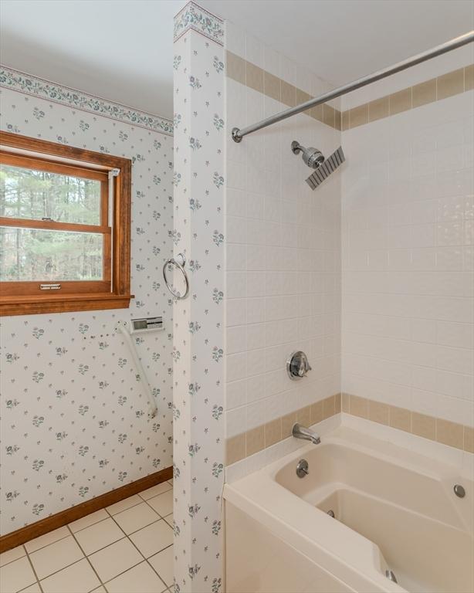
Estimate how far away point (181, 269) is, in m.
1.388
